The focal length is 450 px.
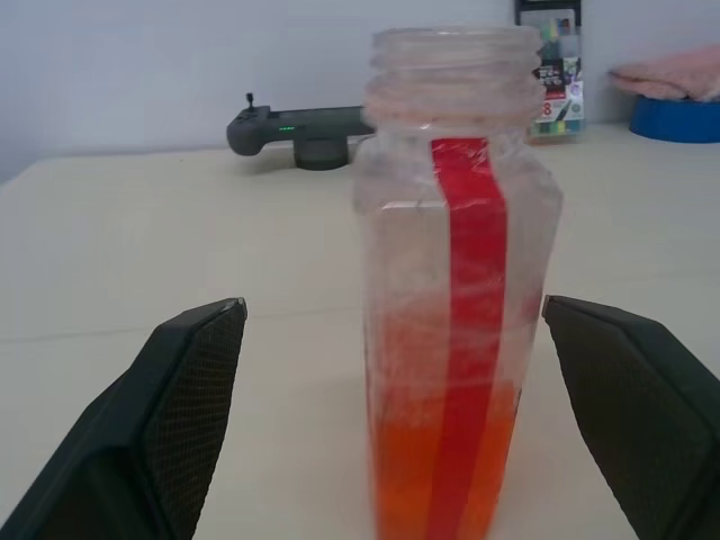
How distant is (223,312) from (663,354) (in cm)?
7.7

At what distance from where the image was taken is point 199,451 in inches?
2.87

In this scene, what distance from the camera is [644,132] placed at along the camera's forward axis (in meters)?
0.587

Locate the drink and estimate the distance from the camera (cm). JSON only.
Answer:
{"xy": [444, 479], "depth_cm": 12.5}

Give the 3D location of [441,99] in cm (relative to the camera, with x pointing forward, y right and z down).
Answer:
(9.3, 1.7, -3.6)

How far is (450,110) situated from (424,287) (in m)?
0.038

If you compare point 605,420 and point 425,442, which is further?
point 425,442

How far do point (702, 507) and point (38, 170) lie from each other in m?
0.704

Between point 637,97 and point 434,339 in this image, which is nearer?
point 434,339

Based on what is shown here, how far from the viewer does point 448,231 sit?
0.293 feet

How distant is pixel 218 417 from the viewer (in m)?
0.083

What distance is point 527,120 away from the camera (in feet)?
0.325

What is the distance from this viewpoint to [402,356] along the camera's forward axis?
104mm

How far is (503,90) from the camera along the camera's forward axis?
3.66 inches

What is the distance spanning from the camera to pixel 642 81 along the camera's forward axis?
56.8 cm

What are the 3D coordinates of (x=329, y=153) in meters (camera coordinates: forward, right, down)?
(0.508, -0.037, -0.135)
